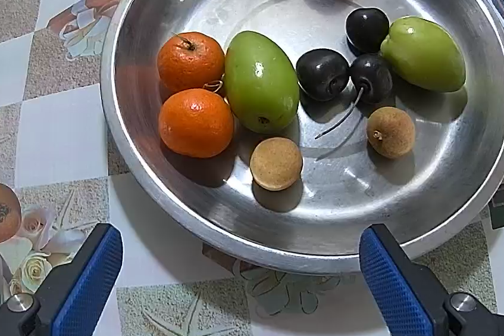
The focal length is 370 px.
(1) Should I tell a person facing the camera to turn to their right from the dark cherry at <321, 70> to find the orange at <195, 124>?
Solution: Yes
(2) If a crop box centered on the dark cherry at <321, 70> were slid until it was centered on the orange at <195, 124>, would it slide right or left?
Solution: Left
